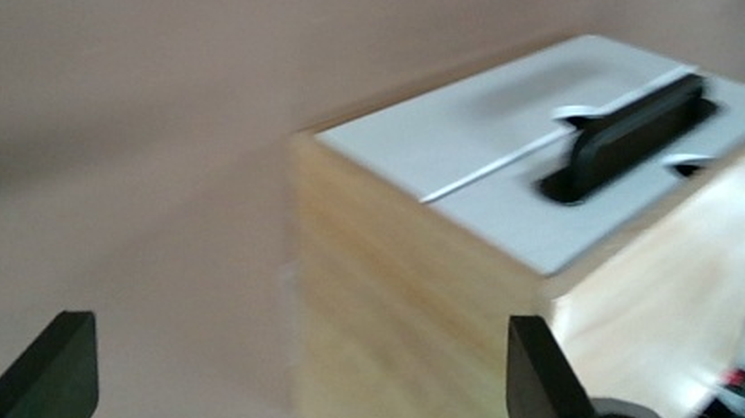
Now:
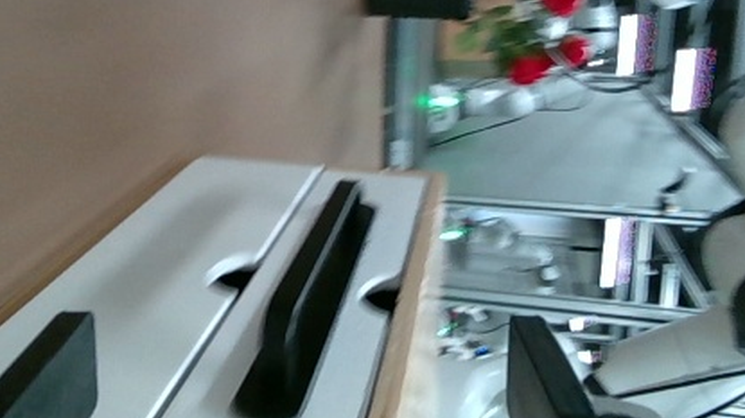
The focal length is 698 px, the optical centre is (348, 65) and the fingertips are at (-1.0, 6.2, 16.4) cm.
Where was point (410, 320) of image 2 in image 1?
[699, 187]
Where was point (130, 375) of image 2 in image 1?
[477, 147]
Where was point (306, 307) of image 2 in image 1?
[611, 145]
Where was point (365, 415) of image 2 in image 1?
[623, 222]
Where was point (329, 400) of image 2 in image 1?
[602, 206]
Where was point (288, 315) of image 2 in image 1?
[587, 139]
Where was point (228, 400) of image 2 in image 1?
[534, 179]
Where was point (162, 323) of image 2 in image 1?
[510, 127]
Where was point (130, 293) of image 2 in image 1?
[495, 105]
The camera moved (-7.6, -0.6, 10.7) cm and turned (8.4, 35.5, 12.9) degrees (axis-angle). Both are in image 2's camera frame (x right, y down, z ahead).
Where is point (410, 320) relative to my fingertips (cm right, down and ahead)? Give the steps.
Same point in image 1: (699, 187)
Lens distortion: small
Without the rotation = (699, 187) rotated by (-8.4, -35.5, -12.9) degrees = (274, 250)
Parallax in x = 274 - 410 = -136 px
Pixels from centre = 274 - 348 = -74 px
Depth = (focal length * move right - pixels from centre * move ahead) / parallax = (698 * (-7.6) - (-74) * 10.7) / (-136) = (-5304.8 - (-791.8)) / (-136) = -4513 / (-136) = 33.2 cm
Right of the camera = (x - centre x) * depth / focal length = (410 - 348) * 33.2 / 698 = 2.9 cm
Down from the camera = (y - centre y) * depth / focal length = (320 - 65) * 33.2 / 698 = 12.1 cm
From the fingertips = (right, down, depth) - fingertips = (2.9, 12.1, 33.2) - (-1.0, 6.2, 16.4) = (3.9, 5.9, 16.8) cm
Between the fingers? no
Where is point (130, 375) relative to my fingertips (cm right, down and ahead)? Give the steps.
Same point in image 1: (477, 147)
Lens distortion: small
Without the rotation = (477, 147) rotated by (-8.4, -35.5, -12.9) degrees = (54, 285)
Parallax in y = 285 - 375 = -90 px
Pixels from centre = 285 - 65 = 220 px
Depth = (focal length * move down - pixels from centre * move ahead) / parallax = (698 * (-0.6) - 220 * 10.7) / (-90) = (-418.8 - 2354) / (-90) = -2772.8 / (-90) = 30.8 cm
Right of the camera = (x - centre x) * depth / focal length = (130 - 348) * 30.8 / 698 = -9.6 cm
Down from the camera = (y - centre y) * depth / focal length = (375 - 65) * 30.8 / 698 = 13.7 cm
From the fingertips = (right, down, depth) - fingertips = (-9.6, 13.7, 30.8) - (-1.0, 6.2, 16.4) = (-8.6, 7.5, 14.4) cm
Between the fingers? no
